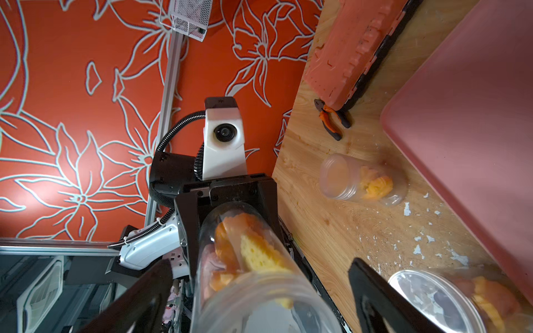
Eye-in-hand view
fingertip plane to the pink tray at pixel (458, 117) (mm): 188
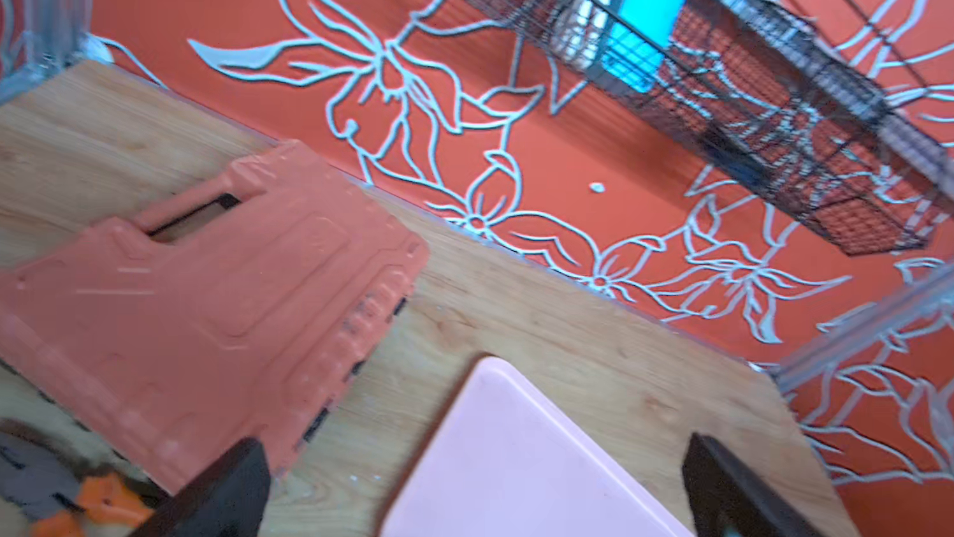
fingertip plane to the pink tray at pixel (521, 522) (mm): 149
